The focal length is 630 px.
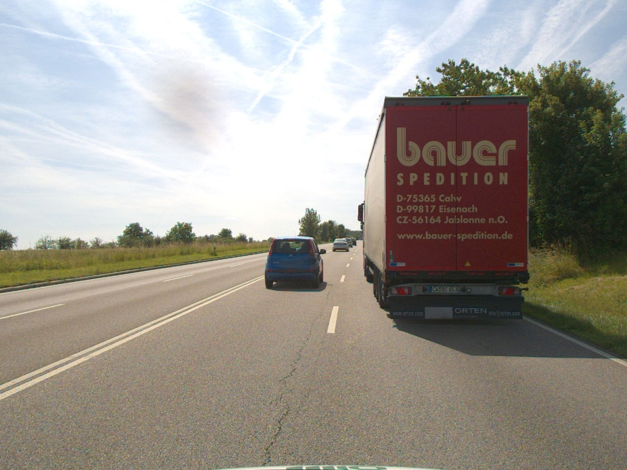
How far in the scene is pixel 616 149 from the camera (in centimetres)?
2003

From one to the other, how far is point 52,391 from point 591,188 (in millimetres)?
18384

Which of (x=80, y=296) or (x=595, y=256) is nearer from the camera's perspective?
(x=80, y=296)

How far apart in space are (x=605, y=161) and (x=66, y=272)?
66.0ft

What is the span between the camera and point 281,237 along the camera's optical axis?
18818 millimetres

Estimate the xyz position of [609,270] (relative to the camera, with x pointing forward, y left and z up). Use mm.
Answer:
(18373, -8530, -965)

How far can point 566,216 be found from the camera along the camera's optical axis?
20.9m

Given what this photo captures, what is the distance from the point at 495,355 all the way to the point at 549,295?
8072mm

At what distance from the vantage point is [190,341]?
31.3ft

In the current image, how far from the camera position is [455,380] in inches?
275

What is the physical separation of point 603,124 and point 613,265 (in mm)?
4870

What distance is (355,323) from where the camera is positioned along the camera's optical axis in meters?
11.6

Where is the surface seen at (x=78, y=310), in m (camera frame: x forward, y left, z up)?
(13.81, 5.17, -1.57)

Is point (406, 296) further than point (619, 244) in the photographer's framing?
No

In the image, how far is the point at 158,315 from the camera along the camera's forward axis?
12.8 m

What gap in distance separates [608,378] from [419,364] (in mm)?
2102

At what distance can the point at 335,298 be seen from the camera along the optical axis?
639 inches

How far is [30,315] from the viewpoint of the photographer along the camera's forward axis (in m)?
12.8

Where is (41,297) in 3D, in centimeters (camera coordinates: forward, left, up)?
(1694, 733, -160)

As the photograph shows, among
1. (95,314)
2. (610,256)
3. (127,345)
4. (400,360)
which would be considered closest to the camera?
(400,360)

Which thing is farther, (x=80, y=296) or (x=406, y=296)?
(x=80, y=296)

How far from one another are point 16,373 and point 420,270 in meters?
6.53

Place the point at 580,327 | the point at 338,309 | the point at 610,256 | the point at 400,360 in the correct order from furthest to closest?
1. the point at 610,256
2. the point at 338,309
3. the point at 580,327
4. the point at 400,360
